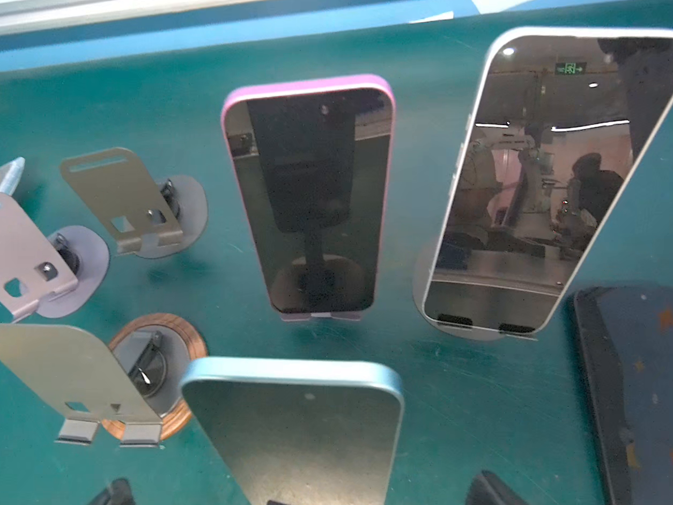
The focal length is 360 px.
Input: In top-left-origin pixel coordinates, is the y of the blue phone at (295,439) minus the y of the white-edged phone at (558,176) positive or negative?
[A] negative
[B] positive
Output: B
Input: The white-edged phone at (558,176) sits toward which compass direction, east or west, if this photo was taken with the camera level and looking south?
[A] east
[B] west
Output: B
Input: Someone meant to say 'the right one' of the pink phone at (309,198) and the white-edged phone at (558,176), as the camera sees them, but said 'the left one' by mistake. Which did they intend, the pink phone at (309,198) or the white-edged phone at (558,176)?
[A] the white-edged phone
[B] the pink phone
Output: A
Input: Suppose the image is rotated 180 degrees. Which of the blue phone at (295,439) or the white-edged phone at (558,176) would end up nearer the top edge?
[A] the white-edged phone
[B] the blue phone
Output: B
